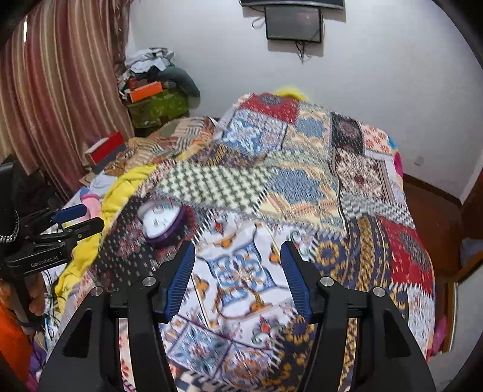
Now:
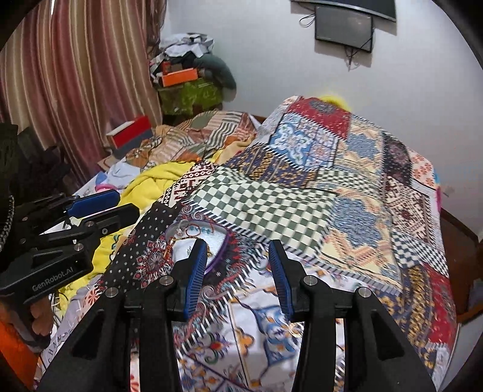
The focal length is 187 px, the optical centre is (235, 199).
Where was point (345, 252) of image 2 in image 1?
[282, 208]
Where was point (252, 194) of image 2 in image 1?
[203, 176]
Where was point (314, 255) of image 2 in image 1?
[252, 212]
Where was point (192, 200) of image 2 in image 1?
[157, 189]
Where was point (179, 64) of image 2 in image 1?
[144, 79]
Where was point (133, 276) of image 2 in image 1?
[117, 254]
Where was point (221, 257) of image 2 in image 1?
[179, 224]
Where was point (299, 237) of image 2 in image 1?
[238, 200]
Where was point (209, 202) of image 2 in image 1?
[170, 188]
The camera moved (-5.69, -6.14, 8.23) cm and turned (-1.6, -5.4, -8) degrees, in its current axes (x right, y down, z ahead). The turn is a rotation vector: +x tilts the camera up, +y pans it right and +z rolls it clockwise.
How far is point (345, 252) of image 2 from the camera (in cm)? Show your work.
Same point in image 1: (282, 208)
Lens distortion: too large to triangulate
Depth ≈ 24.9 cm
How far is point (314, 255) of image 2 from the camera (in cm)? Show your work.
Same point in image 1: (252, 212)
Lens distortion: too large to triangulate
Depth ≈ 24.8 cm
